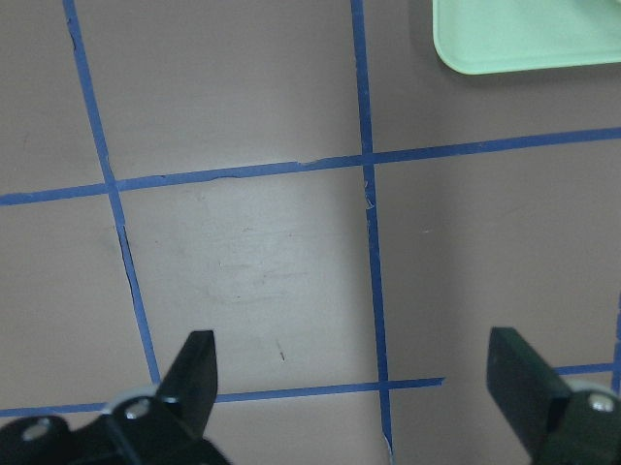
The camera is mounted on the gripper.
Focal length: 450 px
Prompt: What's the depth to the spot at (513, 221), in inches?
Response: 16.4

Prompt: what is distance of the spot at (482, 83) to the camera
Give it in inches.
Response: 15.1

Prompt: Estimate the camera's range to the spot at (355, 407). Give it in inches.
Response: 18.8

